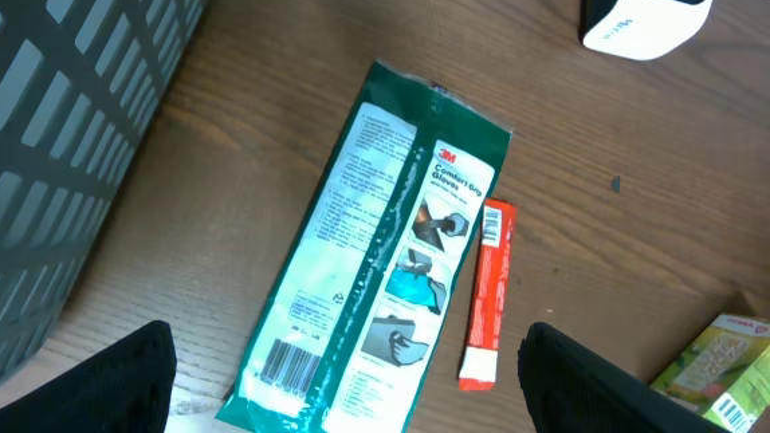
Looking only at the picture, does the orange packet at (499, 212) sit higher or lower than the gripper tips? higher
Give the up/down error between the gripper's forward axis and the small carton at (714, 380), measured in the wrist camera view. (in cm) down: 22.4 cm
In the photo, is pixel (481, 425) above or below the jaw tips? below
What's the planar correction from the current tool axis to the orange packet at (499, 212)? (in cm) right: 13.4 cm, down: 10.8 cm
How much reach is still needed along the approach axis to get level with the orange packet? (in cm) 25.7 cm
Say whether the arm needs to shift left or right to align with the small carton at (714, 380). right
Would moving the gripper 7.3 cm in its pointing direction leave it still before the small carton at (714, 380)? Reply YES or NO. YES
